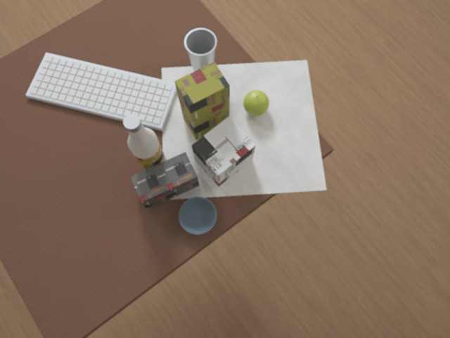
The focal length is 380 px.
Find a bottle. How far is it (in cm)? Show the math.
Position in the image: (143, 143)
Edge pixels: (128, 146), (155, 133)
Size in the image = sqrt((155 - 128)^2 + (146 - 133)^2) = 30 px
Actual size ≈ 5.8 cm
Distance from the camera = focal length * actual size / size in the image = 380 * 5.8 / 30 = 73.5 cm
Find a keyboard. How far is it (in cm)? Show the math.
Position in the image: (102, 90)
Edge pixels: (35, 74), (170, 107)
Size in the image = sqrt((170 - 35)^2 + (107 - 74)^2) = 139 px
Actual size ≈ 35.6 cm
Distance from the camera = focal length * actual size / size in the image = 380 * 35.6 / 139 = 97.3 cm
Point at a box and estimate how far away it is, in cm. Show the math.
Position in the image: (165, 180)
Edge pixels: (137, 193), (192, 168)
Size in the image = sqrt((192 - 137)^2 + (193 - 168)^2) = 60 px
Actual size ≈ 12.8 cm
Distance from the camera = focal length * actual size / size in the image = 380 * 12.8 / 60 = 81.1 cm
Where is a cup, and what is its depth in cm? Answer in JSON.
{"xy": [200, 46], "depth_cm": 94.5}
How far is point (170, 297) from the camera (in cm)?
170.5
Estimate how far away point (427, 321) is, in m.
1.672
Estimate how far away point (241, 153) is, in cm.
80.8
